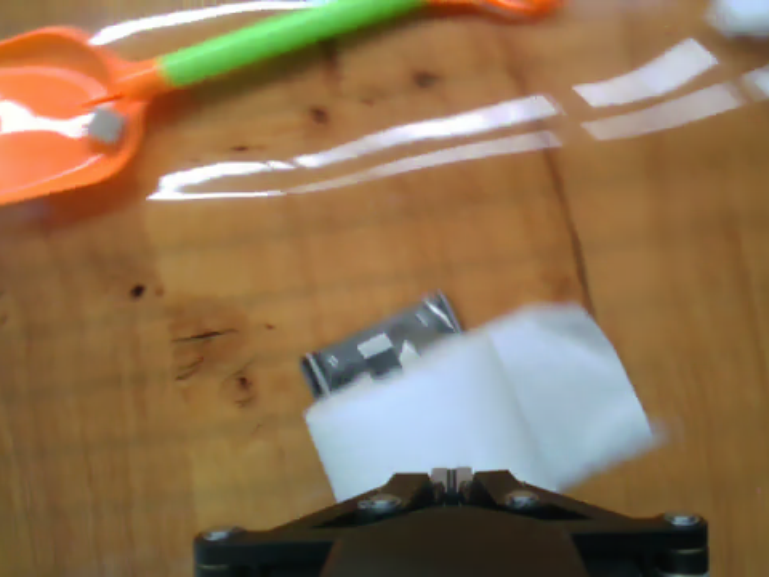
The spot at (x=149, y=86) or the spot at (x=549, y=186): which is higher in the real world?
the spot at (x=149, y=86)
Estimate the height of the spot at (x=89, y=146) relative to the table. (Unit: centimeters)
about 2.0 cm
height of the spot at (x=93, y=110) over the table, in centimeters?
about 2.3 cm
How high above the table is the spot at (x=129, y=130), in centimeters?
about 2.0 cm
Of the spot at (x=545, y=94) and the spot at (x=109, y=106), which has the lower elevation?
the spot at (x=545, y=94)
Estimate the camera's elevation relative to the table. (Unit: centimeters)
about 46.9 cm
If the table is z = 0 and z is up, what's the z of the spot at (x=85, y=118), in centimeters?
about 2.1 cm
